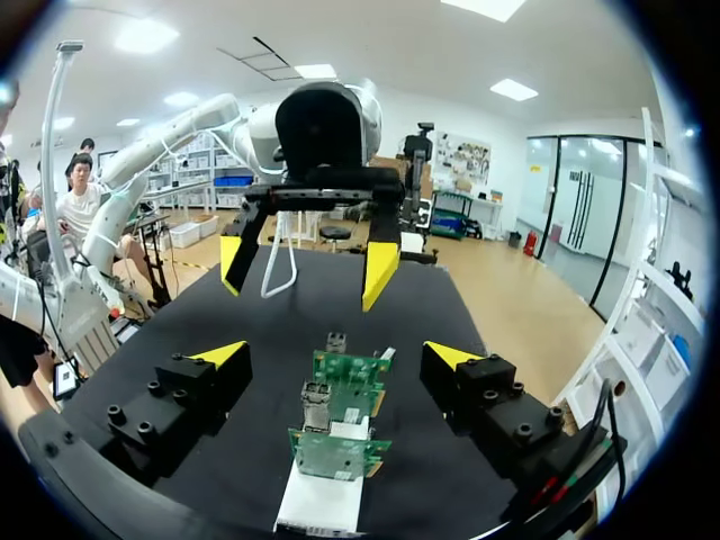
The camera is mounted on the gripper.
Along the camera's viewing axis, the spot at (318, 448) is 12.8 cm out.
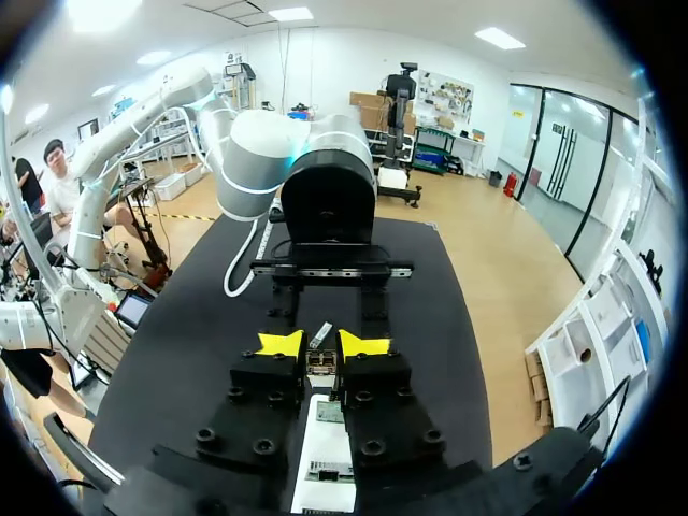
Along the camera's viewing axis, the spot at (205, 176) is 294.6 cm out.
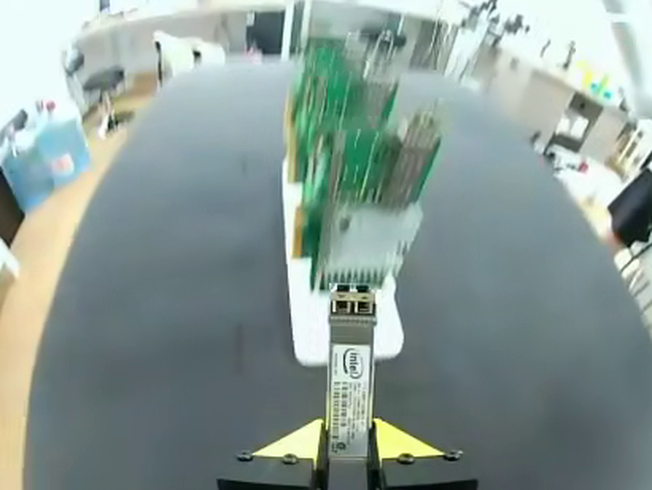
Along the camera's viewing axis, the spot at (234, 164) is 37.4 cm out.
